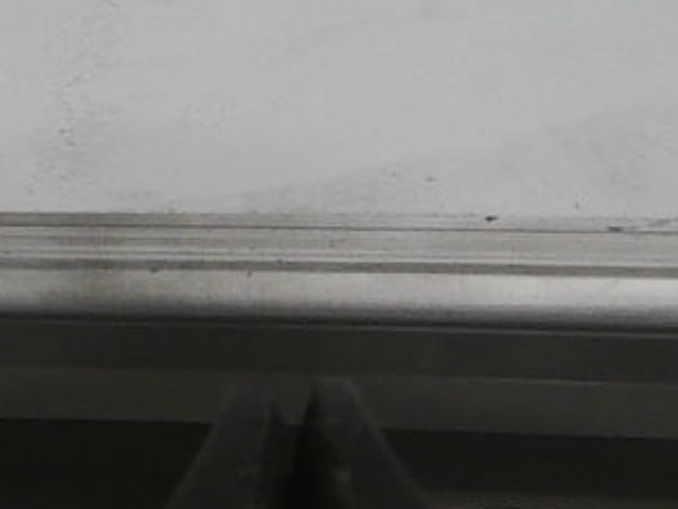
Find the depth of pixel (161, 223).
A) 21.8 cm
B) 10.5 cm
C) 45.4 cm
A
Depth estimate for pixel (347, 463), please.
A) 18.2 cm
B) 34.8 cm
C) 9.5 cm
C
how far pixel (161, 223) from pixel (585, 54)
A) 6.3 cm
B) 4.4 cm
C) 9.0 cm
C
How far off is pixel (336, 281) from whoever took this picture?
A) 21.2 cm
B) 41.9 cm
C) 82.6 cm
A
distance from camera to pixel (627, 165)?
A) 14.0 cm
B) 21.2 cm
B
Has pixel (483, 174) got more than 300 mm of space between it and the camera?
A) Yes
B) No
B
